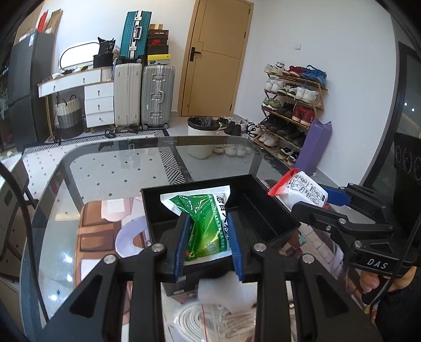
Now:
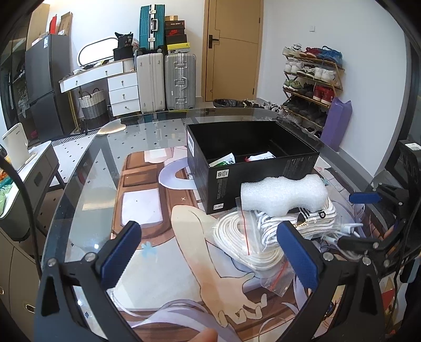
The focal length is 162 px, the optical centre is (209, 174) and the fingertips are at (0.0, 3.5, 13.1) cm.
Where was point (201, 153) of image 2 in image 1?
[153, 241]
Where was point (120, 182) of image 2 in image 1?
[77, 244]
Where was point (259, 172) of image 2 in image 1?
[220, 269]
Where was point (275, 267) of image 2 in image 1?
out of view
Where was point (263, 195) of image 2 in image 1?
[222, 296]
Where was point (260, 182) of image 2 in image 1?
[221, 278]
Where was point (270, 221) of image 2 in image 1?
[230, 317]
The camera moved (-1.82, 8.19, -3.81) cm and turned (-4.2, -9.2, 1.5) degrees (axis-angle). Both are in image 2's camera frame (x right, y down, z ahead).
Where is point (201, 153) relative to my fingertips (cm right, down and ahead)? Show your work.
Match in image 1: (153, 241)
Lens distortion: too large to triangulate
Depth by eye ~ 17.5 cm
Right of the camera = (x - centre x) * depth / focal length = (201 - 209) * 17.5 / 162 = -0.9 cm
Down from the camera = (y - centre y) * depth / focal length = (153 - 174) * 17.5 / 162 = -2.3 cm
From the fingertips = (right, down, depth) - fingertips = (-0.9, -2.3, 17.5) - (0.0, 3.5, 13.1) = (-0.9, -5.8, 4.4) cm
Between the fingers? no
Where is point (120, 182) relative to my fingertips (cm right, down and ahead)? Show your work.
Match in image 1: (77, 244)
Lens distortion: too large to triangulate
Depth by eye ~ 23.8 cm
Right of the camera ~ -14.6 cm
Down from the camera ~ 1.3 cm
From the fingertips = (right, down, depth) - fingertips = (-14.6, 1.3, 23.8) - (0.0, 3.5, 13.1) = (-14.6, -2.2, 10.7) cm
Between the fingers? no
